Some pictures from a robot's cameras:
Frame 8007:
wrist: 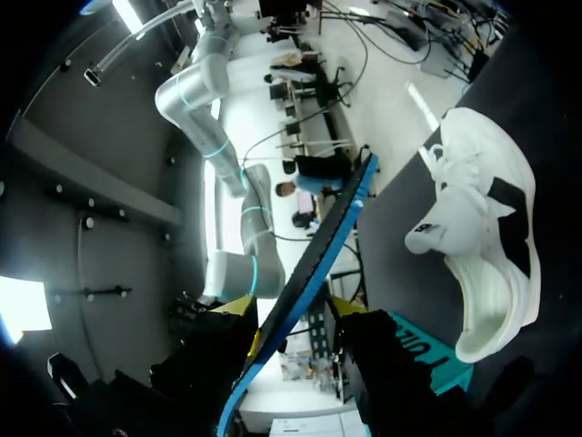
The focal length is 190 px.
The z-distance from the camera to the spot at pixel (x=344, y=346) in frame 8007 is 0.2 feet.
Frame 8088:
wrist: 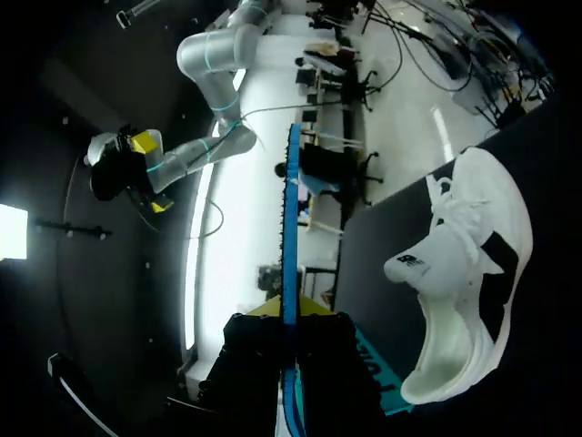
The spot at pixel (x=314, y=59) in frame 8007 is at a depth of 9.7 feet.
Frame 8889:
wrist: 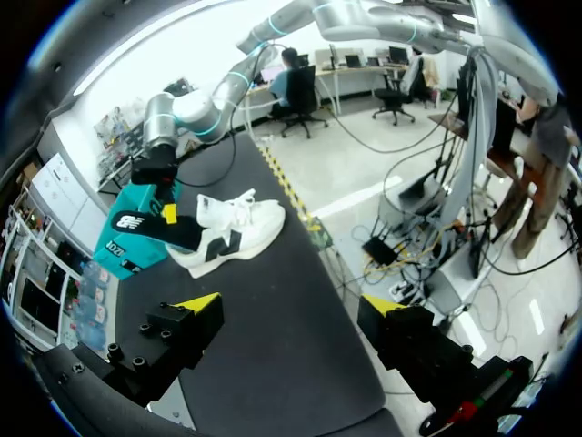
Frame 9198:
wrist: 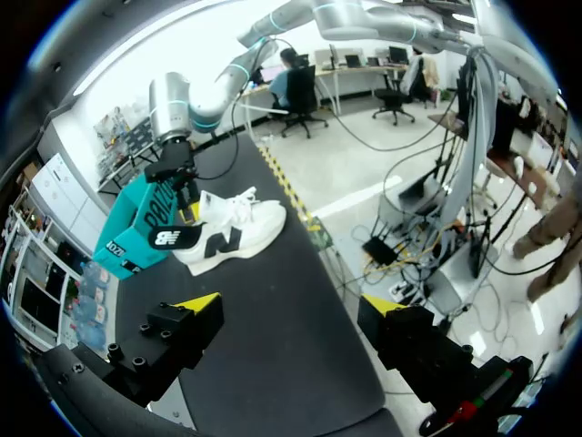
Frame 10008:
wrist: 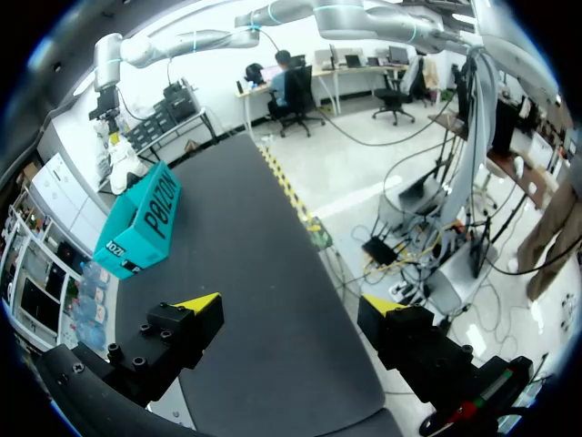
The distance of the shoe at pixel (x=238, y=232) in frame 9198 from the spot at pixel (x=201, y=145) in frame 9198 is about 10.6 feet.
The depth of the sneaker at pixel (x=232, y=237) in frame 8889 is 1.3 feet.
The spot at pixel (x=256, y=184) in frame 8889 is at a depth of 2.0 feet.
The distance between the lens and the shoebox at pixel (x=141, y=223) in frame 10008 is 1.4 feet.
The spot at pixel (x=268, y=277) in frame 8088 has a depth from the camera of 8.9 feet.
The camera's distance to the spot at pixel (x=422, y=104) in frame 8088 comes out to 3.8 feet.
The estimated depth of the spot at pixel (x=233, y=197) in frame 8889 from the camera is 2.0 feet.
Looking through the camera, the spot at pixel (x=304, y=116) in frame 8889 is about 8.2 feet away.
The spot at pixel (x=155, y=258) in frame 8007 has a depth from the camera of 8.0 feet.
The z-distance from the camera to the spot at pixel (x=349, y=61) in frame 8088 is 9.2 feet.
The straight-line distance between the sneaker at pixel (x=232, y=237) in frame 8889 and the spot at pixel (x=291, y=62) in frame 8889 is 7.3 feet.
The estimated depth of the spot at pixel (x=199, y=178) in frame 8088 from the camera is 9.2 feet.
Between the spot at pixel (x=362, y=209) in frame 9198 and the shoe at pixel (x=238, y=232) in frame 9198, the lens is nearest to the shoe at pixel (x=238, y=232) in frame 9198.
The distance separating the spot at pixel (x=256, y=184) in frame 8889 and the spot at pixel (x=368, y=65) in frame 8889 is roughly 11.4 feet.
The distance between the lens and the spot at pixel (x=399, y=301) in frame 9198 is 2.6 feet.
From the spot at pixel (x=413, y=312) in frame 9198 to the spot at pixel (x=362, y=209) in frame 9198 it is 4.7 feet.
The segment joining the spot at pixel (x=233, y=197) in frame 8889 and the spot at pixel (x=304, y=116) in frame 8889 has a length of 8.0 feet.
